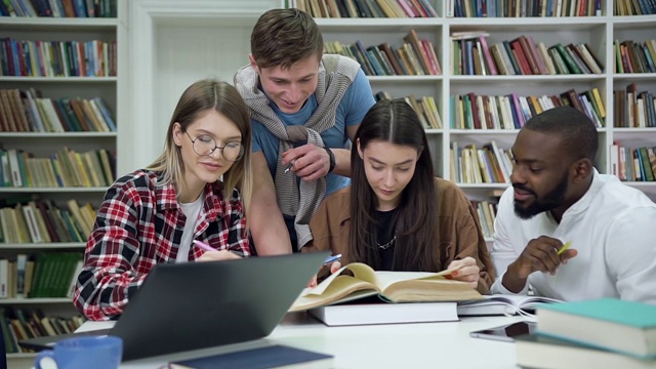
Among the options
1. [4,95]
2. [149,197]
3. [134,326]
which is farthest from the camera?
[4,95]

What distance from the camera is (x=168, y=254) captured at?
1.79 m

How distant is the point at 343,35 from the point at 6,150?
2.27 m

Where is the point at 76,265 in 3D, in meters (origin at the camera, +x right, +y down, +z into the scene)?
(-1.56, 0.51, 4.48)

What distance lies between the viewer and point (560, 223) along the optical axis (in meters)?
1.89

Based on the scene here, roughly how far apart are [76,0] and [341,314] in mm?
3710

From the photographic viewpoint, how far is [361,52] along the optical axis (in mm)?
4500

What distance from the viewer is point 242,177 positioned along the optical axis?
6.27ft

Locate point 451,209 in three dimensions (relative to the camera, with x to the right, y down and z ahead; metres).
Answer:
(0.35, 0.07, 2.03)

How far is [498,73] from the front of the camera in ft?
15.0

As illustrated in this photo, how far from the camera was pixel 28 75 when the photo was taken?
4.46 m

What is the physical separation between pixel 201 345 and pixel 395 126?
1.03 m

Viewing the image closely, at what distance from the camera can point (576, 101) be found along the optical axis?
4535 millimetres

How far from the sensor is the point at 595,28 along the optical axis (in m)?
4.69

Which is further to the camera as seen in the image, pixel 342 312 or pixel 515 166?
pixel 515 166

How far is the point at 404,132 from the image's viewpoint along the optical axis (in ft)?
6.56

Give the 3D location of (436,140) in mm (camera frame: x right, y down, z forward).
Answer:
(699, -281, 4660)

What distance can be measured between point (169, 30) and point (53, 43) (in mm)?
760

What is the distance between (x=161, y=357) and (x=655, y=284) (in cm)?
111

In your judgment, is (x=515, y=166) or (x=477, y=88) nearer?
(x=515, y=166)

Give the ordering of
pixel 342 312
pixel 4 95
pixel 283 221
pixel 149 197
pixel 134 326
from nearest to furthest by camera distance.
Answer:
pixel 134 326 → pixel 342 312 → pixel 149 197 → pixel 283 221 → pixel 4 95

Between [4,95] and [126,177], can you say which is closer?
[126,177]

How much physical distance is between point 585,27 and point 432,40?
1.00 meters
